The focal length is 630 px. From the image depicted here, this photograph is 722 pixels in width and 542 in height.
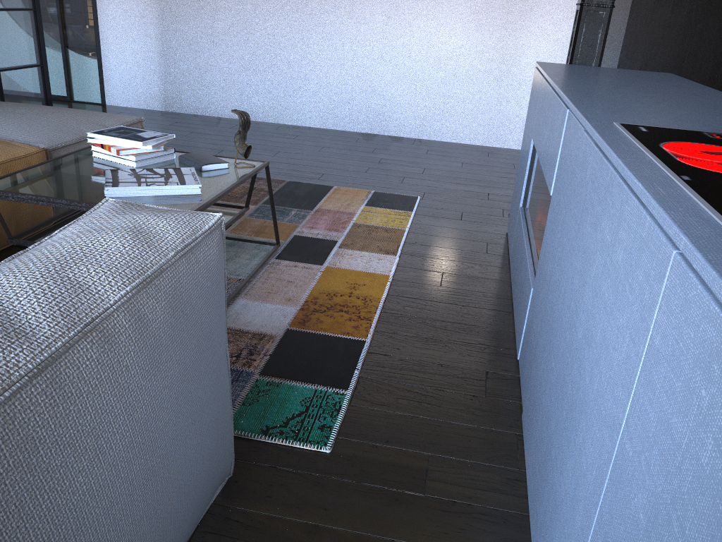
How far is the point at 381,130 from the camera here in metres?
5.33

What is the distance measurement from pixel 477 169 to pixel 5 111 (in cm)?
292

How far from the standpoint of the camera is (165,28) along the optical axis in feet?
17.5

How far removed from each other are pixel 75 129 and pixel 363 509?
2.53 m

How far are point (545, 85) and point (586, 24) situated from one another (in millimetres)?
881

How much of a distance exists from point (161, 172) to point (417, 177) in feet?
7.24

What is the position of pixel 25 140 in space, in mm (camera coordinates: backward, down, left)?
(-2846, -611, 1526)

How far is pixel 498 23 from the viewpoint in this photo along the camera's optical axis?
4.84 m

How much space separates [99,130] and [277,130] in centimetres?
283

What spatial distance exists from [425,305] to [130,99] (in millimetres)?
4347

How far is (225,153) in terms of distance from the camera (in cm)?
436

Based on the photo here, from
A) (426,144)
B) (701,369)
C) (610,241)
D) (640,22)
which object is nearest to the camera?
(701,369)

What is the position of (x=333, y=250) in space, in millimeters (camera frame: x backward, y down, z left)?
(-2813, -109, 122)

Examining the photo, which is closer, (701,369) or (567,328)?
(701,369)

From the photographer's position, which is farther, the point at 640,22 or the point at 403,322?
the point at 640,22

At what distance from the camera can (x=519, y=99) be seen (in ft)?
16.5

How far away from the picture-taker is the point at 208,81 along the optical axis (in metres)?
5.44

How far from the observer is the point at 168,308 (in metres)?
1.02

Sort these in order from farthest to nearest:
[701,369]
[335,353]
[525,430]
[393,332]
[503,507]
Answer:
[393,332]
[335,353]
[525,430]
[503,507]
[701,369]

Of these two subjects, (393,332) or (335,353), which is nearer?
(335,353)

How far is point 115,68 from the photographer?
556 cm

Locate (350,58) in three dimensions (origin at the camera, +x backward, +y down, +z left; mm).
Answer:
(-5144, -1782, 84)

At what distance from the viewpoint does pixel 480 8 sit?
15.8 ft
